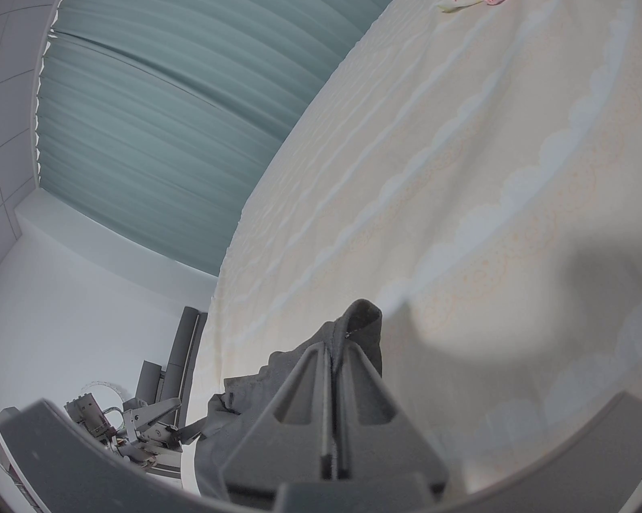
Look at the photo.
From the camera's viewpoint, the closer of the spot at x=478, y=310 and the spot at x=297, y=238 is the spot at x=478, y=310.
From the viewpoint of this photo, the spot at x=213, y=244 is 198 cm away.
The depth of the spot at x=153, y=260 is 188 cm.
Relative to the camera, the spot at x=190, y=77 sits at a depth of 93 cm.
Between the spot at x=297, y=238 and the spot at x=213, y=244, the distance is 201 cm.
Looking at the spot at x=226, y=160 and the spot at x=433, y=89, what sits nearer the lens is the spot at x=433, y=89.
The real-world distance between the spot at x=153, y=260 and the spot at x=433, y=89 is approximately 257 cm.
